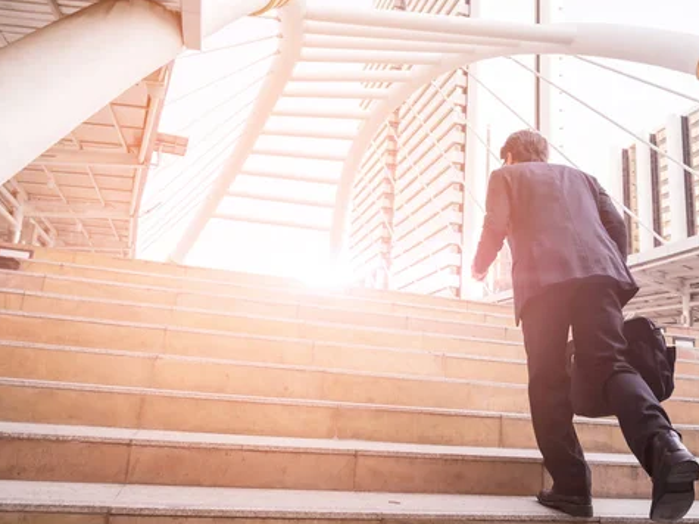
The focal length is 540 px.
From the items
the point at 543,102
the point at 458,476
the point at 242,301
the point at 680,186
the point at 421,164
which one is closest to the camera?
the point at 458,476

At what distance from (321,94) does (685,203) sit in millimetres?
55292

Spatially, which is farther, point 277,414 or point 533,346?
point 277,414

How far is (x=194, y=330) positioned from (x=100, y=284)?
5.11ft

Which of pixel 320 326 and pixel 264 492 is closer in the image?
pixel 264 492

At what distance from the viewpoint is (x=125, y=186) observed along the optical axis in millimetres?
13797

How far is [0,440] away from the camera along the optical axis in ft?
6.21

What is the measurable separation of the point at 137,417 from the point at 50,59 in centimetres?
233

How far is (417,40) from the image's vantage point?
26.8ft

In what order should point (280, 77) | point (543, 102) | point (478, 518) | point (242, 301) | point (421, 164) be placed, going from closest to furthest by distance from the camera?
point (478, 518) < point (242, 301) < point (280, 77) < point (543, 102) < point (421, 164)

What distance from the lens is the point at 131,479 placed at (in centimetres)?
197

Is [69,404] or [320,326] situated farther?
[320,326]

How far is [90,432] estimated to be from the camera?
81.8 inches

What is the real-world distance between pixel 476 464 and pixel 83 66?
10.7 ft

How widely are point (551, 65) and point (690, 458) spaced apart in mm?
13495

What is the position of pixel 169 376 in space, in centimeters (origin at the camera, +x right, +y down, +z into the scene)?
(-90, 58, 273)

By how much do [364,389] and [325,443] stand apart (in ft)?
2.26

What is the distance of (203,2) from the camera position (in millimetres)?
3943

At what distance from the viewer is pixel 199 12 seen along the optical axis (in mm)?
3962

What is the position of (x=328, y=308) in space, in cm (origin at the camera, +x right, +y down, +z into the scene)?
(-18, 42, 479)

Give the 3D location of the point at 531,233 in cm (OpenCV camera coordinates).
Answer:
(71, -11, 206)

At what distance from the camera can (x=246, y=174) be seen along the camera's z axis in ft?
43.4

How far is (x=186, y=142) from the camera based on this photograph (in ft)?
38.4
